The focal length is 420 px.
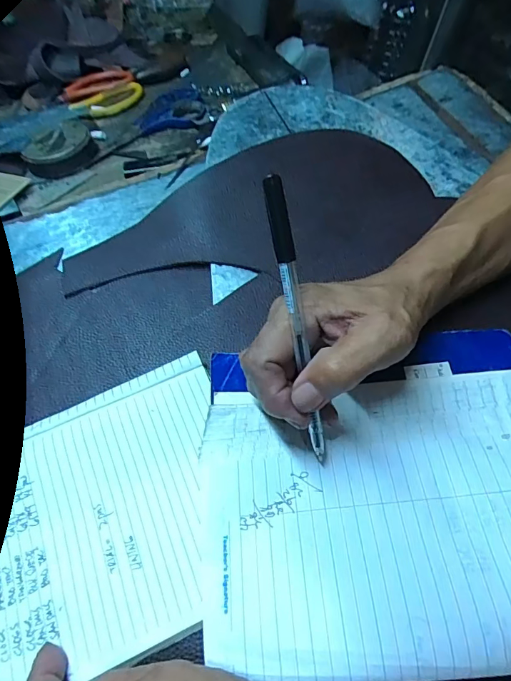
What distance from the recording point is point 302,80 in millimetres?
504

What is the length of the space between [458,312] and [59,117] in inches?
18.94

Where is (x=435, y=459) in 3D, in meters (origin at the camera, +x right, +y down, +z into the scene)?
(0.105, 0.069, 0.247)

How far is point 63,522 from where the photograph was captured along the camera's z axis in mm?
248

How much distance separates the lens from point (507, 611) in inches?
7.85

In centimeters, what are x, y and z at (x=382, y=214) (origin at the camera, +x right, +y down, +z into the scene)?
(11.3, -11.3, 37.9)

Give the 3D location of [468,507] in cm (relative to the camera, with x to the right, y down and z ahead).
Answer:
(11.4, 8.9, 22.6)

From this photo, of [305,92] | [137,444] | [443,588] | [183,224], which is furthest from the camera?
[305,92]

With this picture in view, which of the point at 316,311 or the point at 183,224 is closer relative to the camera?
the point at 316,311

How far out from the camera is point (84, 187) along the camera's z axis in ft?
1.504

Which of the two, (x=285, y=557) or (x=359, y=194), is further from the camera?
(x=359, y=194)

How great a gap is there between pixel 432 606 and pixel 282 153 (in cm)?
36.3

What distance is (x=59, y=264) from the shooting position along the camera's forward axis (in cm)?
36.9

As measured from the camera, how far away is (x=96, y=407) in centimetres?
28.0

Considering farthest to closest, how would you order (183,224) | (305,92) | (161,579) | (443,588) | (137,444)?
(305,92)
(183,224)
(137,444)
(161,579)
(443,588)

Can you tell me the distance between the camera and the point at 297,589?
0.215 m

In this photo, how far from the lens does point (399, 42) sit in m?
1.469

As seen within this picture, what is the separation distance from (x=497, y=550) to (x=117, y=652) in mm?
198

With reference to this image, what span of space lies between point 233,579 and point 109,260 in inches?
10.52

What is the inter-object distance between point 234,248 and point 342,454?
18.8 cm

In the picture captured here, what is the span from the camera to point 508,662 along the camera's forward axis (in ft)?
0.634

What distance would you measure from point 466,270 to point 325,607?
0.704ft

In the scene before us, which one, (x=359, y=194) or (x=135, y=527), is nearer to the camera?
(x=135, y=527)
